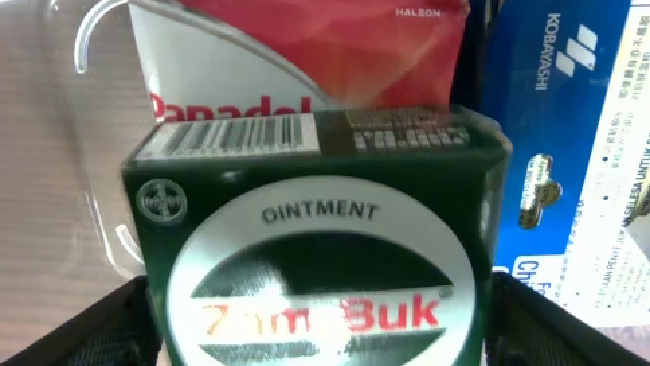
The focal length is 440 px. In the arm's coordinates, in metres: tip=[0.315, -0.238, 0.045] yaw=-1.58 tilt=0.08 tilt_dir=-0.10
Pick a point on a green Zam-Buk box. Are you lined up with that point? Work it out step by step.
Green Zam-Buk box: pixel (316, 214)
Where the gripper would land: (307, 296)
Error right in the image ≈ 0.002 m
Error up in the image ≈ 0.028 m
Image right, in the arm's axes = (cos(yaw), sin(yaw)) = (cos(-1.58), sin(-1.58)) = (-0.009, -1.000)
Image up, in the arm's axes = (-sin(yaw), cos(yaw)) = (1.000, -0.009)
Move = error right · image right + error up · image up = 0.002 · (-0.009, -1.000) + 0.028 · (1.000, -0.009) = (0.028, -0.002) m
Target = tip + move = (0.315, -0.238) + (0.028, -0.002) = (0.343, -0.240) m
Length of the move = √(0.028² + (-0.002)²) = 0.028 m
Lined up (within 0.02 m)? 0.028 ≥ 0.02, so no
